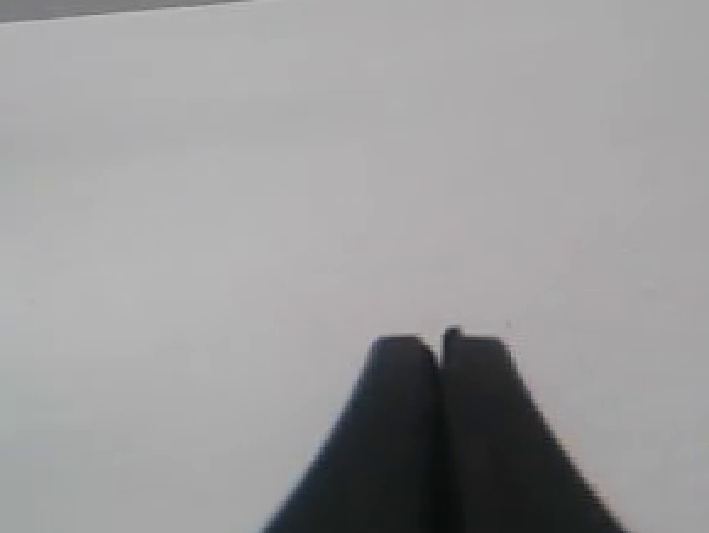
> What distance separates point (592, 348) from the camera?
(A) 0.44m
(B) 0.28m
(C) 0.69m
A
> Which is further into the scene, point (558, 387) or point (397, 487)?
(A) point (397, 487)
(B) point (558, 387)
B
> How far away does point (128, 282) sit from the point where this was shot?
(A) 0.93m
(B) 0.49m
B
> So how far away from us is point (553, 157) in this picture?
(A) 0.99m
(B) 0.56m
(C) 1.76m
B
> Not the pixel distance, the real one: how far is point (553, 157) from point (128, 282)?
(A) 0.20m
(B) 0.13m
A
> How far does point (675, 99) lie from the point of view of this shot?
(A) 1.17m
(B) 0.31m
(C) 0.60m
C
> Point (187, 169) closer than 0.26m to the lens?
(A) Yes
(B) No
B
